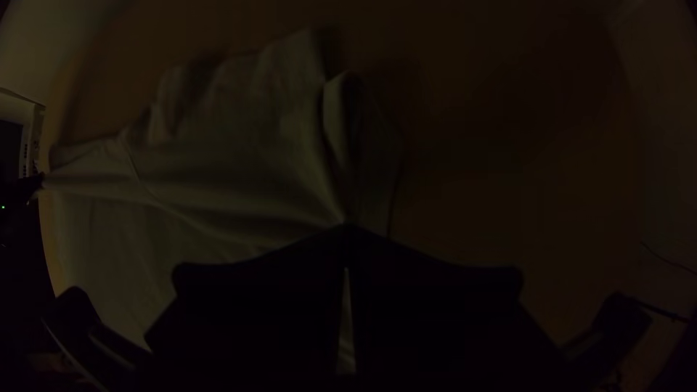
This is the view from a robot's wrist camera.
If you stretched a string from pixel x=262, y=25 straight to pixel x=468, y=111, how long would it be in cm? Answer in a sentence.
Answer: The distance separating pixel x=262, y=25 and pixel x=468, y=111 is roughly 18.1 centimeters.
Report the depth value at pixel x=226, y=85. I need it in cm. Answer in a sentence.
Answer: Relative to the camera, pixel x=226, y=85 sits at a depth of 14.1 centimeters.
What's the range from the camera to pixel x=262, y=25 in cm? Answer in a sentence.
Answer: The z-distance from the camera to pixel x=262, y=25 is 18.2 centimeters.
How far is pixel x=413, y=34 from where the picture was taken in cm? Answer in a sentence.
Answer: Measured from the camera, pixel x=413, y=34 is 16.9 centimeters away.
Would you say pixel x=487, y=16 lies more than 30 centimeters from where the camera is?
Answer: no
